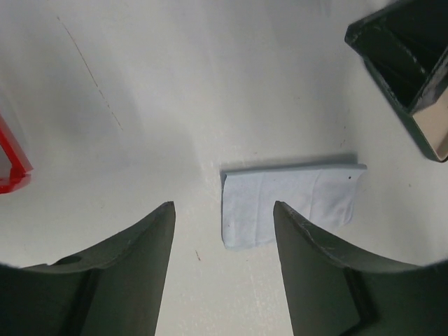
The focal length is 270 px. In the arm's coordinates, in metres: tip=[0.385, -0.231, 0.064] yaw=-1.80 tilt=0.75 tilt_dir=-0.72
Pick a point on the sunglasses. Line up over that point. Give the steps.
Sunglasses: at (11, 157)
Where the gripper would land: (196, 181)
Gap right in the picture ≈ -0.097 m
Gap up in the picture ≈ 0.029 m
Picture right, in the arm's axes = (cos(yaw), sin(yaw)) = (cos(-1.80), sin(-1.80)) = (-0.227, -0.974)
Picture up, in the arm's axes = (-sin(yaw), cos(yaw)) = (0.974, -0.227)
Move = gap right · picture right + gap up · picture up = -0.097 · (-0.227, -0.974) + 0.029 · (0.974, -0.227) = (0.050, 0.088) m
Goal = tip + move = (0.385, -0.231) + (0.050, 0.088) = (0.435, -0.143) m
Length of the move = √(0.050² + 0.088²) = 0.101 m
Lined up before the move (within 0.02 m)? 0.101 ≥ 0.02, so no
